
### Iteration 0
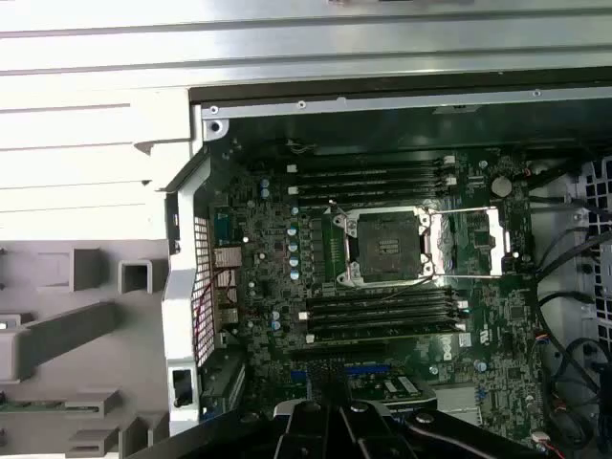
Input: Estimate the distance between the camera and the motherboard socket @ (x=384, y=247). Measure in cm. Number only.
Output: 36.2
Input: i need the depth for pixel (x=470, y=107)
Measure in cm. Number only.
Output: 22.8
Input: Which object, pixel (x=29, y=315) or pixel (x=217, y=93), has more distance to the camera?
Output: pixel (x=29, y=315)

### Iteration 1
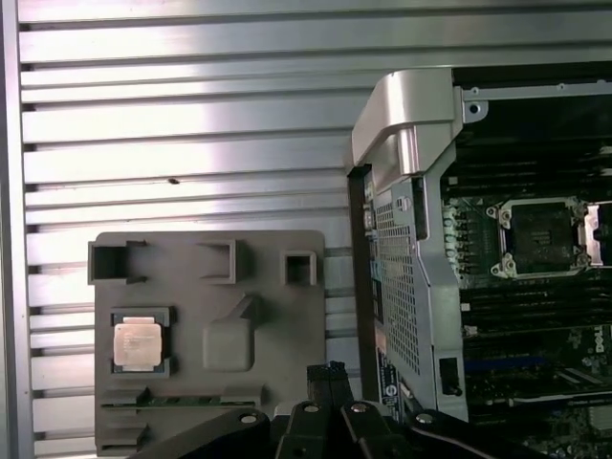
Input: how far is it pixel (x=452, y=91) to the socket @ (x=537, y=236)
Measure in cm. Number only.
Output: 22.1
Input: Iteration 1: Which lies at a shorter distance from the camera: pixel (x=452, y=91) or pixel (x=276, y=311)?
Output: pixel (x=452, y=91)
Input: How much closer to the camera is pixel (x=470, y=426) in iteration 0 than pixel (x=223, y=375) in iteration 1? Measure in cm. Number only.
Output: 25.7
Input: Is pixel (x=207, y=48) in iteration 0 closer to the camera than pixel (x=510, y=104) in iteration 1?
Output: No.
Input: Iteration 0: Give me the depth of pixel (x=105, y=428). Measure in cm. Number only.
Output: 36.6
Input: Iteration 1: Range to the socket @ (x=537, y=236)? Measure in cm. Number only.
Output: 35.8
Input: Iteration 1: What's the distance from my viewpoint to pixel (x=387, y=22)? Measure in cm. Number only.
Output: 38.1
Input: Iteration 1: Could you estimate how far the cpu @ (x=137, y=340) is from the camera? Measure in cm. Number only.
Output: 34.4
